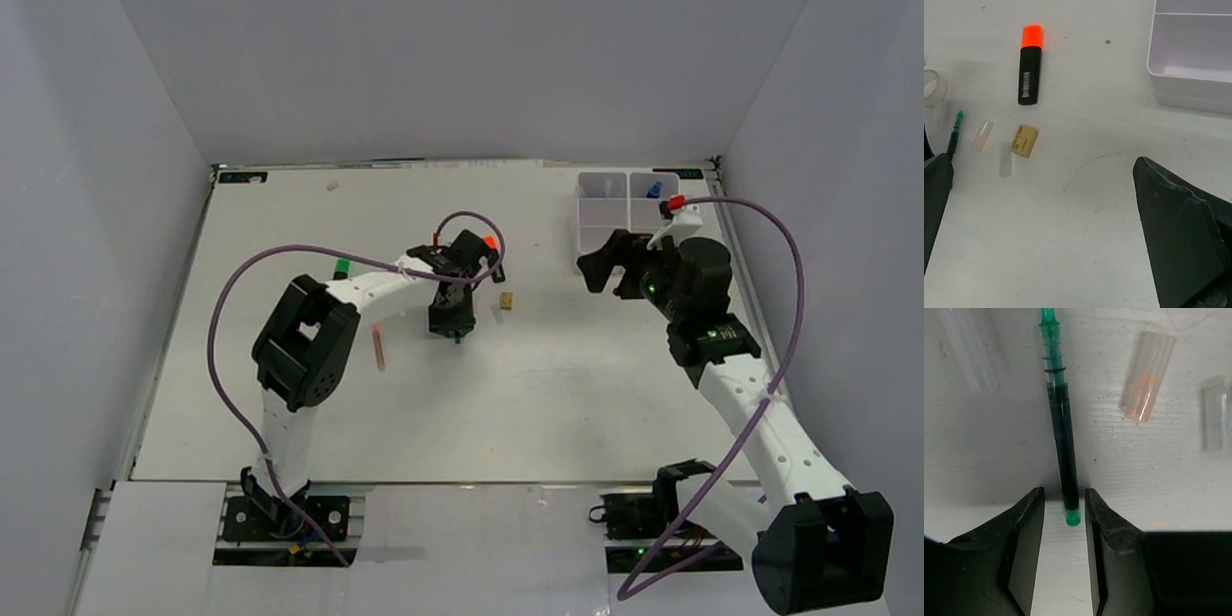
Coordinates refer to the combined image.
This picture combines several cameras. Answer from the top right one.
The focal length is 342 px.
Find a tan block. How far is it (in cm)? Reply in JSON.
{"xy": [1026, 140], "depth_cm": 38.9}
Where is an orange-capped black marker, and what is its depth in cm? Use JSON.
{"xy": [1029, 74], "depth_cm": 41.5}
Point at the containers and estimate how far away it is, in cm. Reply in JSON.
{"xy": [1213, 26], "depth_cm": 28.5}
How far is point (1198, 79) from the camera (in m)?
0.281
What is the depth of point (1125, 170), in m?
0.349
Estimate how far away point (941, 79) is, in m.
0.471
